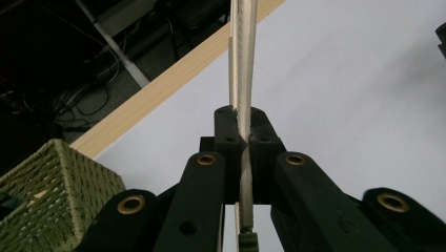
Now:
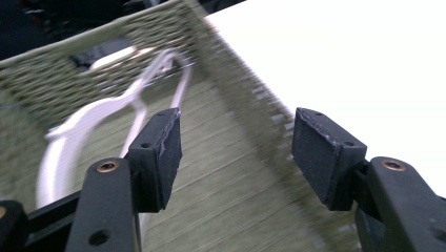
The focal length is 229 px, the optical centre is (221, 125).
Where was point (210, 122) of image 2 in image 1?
out of view
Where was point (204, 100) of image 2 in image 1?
hidden
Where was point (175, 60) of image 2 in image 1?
hidden
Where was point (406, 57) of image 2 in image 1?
[324, 120]
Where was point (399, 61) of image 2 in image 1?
[316, 129]
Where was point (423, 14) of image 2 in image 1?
[340, 54]
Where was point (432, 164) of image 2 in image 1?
out of view
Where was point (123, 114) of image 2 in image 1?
out of view
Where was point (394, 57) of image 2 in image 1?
[312, 123]
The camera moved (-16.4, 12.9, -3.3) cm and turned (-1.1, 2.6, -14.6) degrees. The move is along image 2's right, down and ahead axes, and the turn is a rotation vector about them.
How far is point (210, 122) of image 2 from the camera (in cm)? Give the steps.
In image 1: out of view, so can't triangulate
Depth ≈ 31.6 cm
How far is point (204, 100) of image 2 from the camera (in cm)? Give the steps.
In image 1: hidden, so can't triangulate
Depth ≈ 34.0 cm
